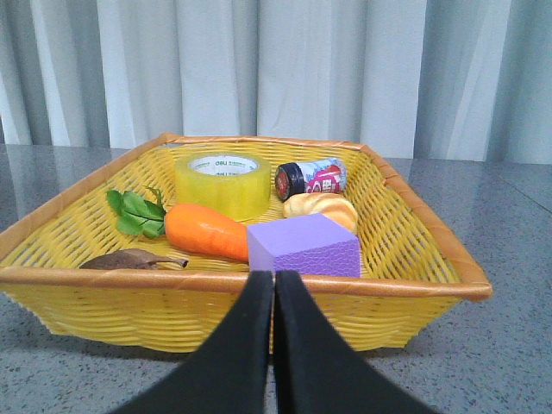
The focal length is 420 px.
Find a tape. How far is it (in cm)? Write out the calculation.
Location: (228, 183)
Edges: (175, 186), (270, 186)
Size in the image = 270 − 175 = 95 px
True size ≈ 10.3 cm
Distance from the camera = focal length × true size ÷ size in the image = 420 × 10.3 ÷ 95 = 45.5 cm
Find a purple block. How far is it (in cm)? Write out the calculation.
Location: (309, 245)
Edges: (248, 240), (359, 246)
Size in the image = √((359 − 248)² + (246 − 240)²) = 111 px
True size ≈ 7.4 cm
Distance from the camera = focal length × true size ÷ size in the image = 420 × 7.4 ÷ 111 = 28.0 cm
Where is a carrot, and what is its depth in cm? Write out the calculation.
Location: (196, 228)
Edges: (203, 253), (211, 209)
Size in the image = √((211 − 203)² + (253 − 209)²) = 45 px
True size ≈ 3.9 cm
Distance from the camera = focal length × true size ÷ size in the image = 420 × 3.9 ÷ 45 = 36.4 cm
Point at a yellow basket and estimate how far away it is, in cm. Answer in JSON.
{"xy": [418, 271], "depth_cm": 29.0}
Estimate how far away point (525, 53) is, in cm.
68.4
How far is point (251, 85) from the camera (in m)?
0.721
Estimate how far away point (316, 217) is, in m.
0.305
